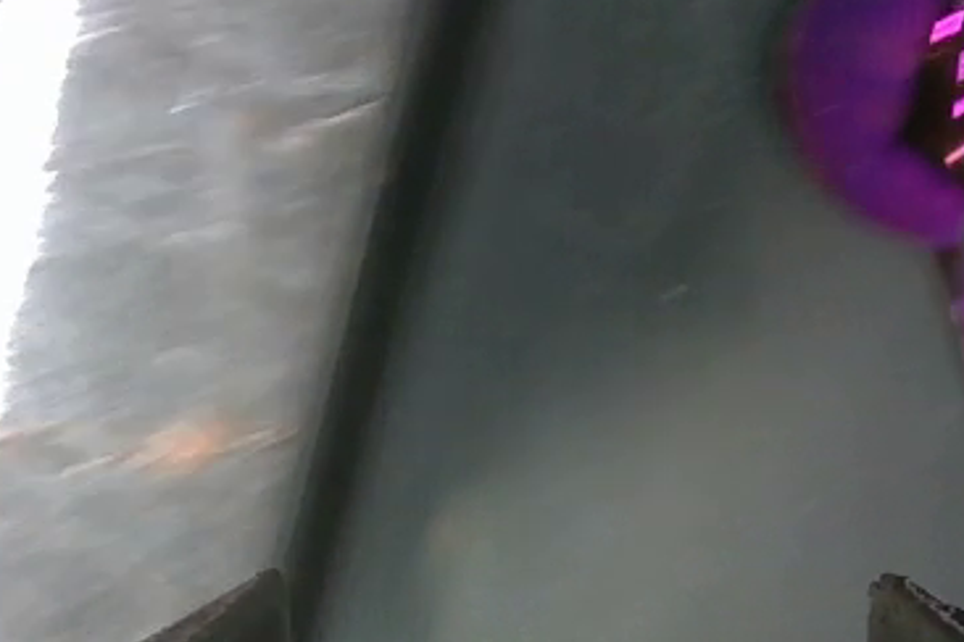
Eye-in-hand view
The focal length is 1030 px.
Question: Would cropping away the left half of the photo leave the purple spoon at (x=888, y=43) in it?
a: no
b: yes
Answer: b

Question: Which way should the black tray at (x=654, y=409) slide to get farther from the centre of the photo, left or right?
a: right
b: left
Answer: a

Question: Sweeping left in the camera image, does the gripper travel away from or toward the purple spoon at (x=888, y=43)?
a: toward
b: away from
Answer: b

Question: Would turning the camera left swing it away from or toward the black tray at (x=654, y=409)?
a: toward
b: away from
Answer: b

